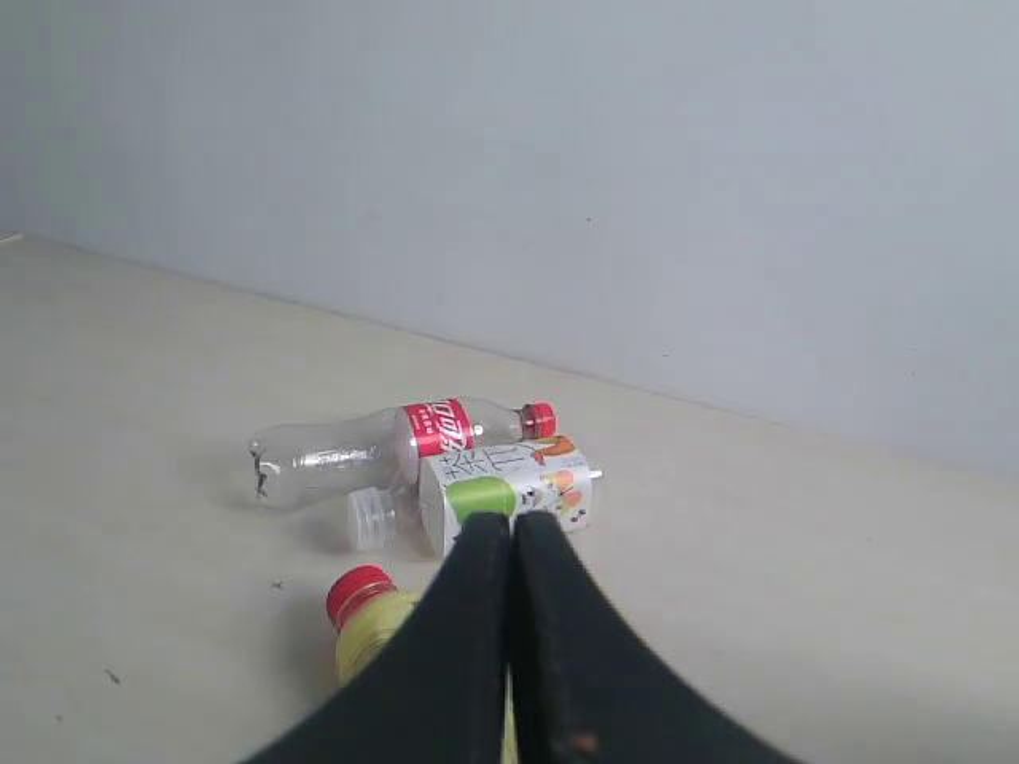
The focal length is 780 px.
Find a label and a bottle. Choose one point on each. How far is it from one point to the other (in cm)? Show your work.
Label: pixel (440, 422), depth ≈ 59.4 cm
Bottle: pixel (306, 462), depth ≈ 57.6 cm
Difference across the image ≈ 10.0 cm
Depth difference = 59.4 − 57.6 = 1.8 cm
Total distance = √(difference across the image² + depth difference²) = √(10.0² + 1.8²) = 10.2 cm
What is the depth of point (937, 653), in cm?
50.7
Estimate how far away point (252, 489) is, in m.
0.598
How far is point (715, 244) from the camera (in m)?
0.697
